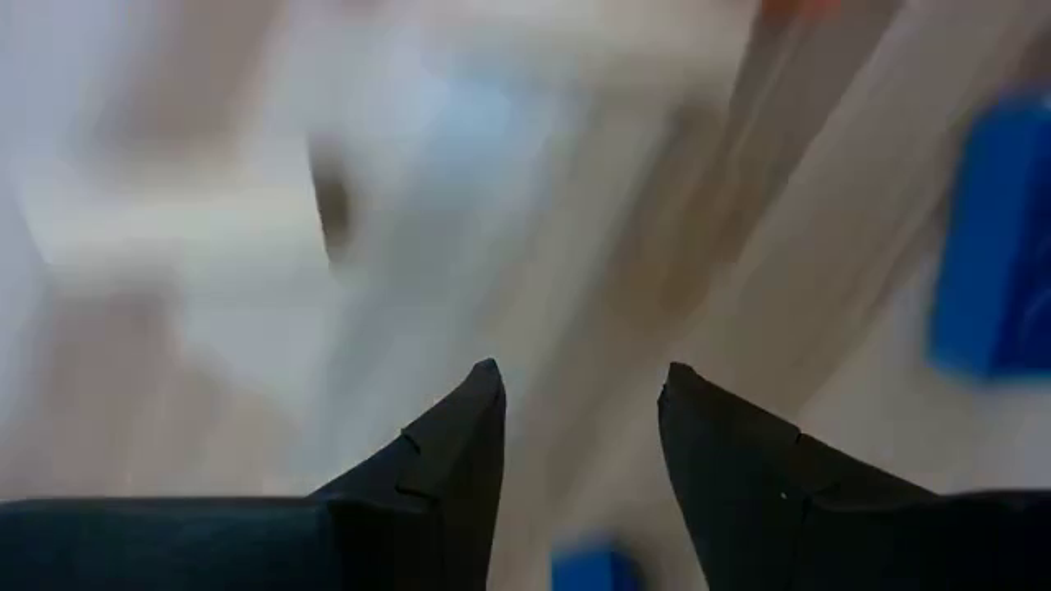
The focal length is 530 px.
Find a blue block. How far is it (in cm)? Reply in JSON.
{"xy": [997, 233], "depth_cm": 12.0}
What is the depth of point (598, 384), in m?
0.151
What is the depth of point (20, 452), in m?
0.163
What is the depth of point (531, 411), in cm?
15.4
